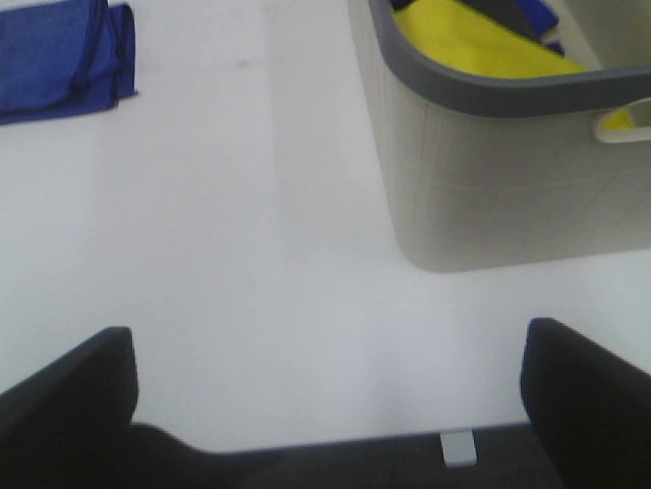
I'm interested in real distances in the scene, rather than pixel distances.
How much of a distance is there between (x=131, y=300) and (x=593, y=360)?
13.89 inches

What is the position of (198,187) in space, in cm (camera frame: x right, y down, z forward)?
(-10.8, -3.3, 43.4)

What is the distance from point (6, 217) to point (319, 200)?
0.263 m

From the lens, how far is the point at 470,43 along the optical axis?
413 millimetres

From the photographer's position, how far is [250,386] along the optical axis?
1.150 ft

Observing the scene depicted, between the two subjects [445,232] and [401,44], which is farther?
[445,232]

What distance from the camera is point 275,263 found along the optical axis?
39.5cm

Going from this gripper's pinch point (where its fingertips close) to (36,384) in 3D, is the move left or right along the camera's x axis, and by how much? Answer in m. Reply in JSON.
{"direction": "left", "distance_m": 0.051}

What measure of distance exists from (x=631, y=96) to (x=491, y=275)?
0.670 feet

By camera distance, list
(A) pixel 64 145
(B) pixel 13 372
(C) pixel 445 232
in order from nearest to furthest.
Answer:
(C) pixel 445 232 → (B) pixel 13 372 → (A) pixel 64 145

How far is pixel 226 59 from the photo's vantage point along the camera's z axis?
51.2 centimetres

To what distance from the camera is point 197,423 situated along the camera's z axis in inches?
13.45

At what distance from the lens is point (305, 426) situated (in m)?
0.336

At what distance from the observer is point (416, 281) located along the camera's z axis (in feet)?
1.248

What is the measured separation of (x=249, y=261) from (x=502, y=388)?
203 millimetres

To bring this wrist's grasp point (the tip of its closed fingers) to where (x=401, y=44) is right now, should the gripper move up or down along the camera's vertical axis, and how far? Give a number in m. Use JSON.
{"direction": "up", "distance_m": 0.104}

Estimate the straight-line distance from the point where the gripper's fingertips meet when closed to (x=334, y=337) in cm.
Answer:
24.8

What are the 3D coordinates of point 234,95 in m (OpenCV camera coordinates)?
(-0.087, -0.126, 0.487)

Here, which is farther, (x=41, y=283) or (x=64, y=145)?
(x=64, y=145)

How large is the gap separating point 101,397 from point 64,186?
1.288 feet

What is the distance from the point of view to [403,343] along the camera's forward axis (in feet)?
1.176

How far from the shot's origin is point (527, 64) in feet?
1.329

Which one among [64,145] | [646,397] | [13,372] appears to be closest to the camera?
[646,397]

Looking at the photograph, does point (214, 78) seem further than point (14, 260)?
Yes

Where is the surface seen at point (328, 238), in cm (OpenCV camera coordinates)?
(0.2, 0.9, 40.3)

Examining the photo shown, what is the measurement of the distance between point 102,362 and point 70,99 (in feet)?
1.485

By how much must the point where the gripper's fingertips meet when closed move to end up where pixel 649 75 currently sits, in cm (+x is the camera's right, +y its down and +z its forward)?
(11.7, -8.6, 6.5)
